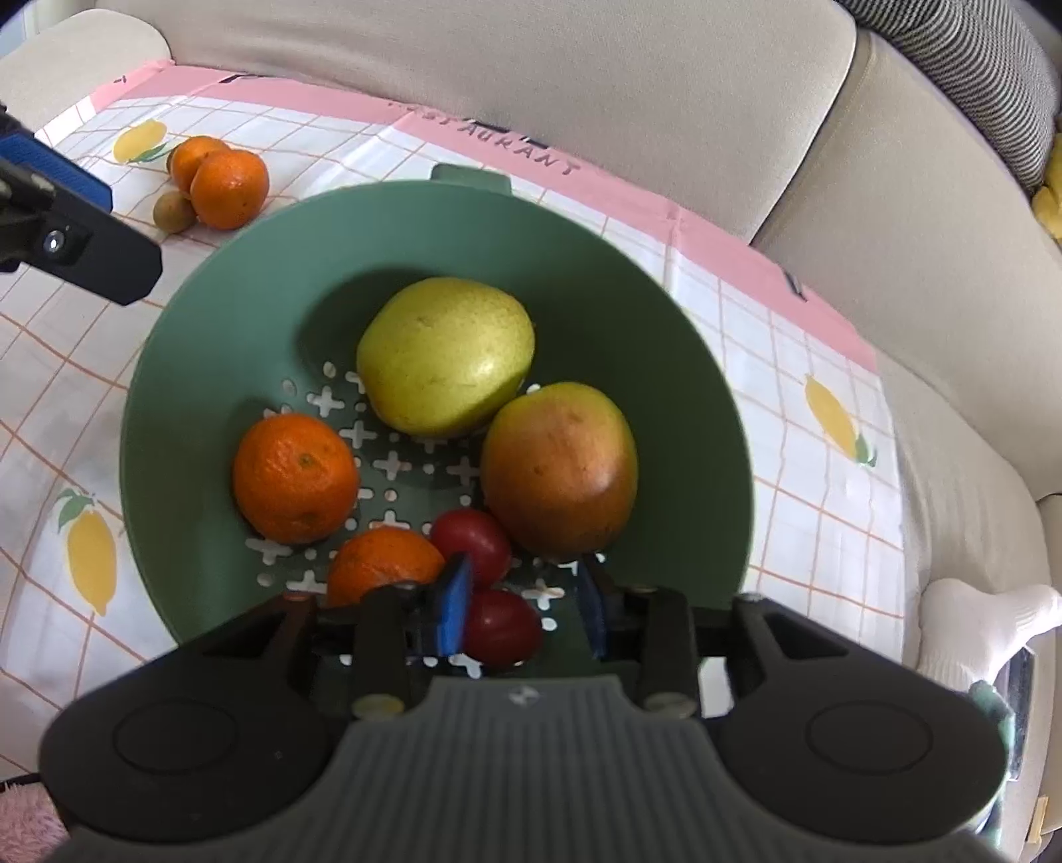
- Tell me the distance from the viewpoint to the red fruit located at (501, 627).
- The red fruit located at (501, 627) sits about 168 mm away.
- Could you estimate how far the green pear located at (445, 355) is from the camera?
- Approximately 171 mm.
- Estimate depth: the red-green apple located at (561, 468).
- Its depth is about 169 mm.
- From where this photo was taken, how far away is the green colander bowl located at (219, 332)?
- 147 mm or so.
- Looking at the green pear located at (445, 355), how wide is it?
- Maybe 63 mm.
